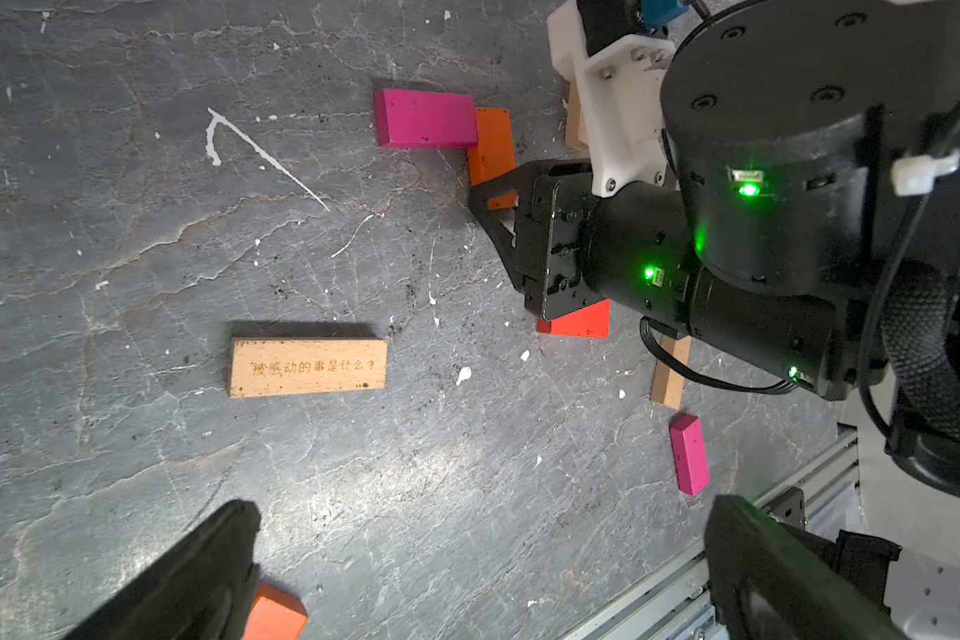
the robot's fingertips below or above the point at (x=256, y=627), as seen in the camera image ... above
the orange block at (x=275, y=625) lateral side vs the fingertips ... left
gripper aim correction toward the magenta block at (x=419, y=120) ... left: 38 mm; up: 37 mm
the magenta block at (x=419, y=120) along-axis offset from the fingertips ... 213 mm
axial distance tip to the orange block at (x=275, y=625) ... 62 mm
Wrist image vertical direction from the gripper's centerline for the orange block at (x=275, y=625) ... down
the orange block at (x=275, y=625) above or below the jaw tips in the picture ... below
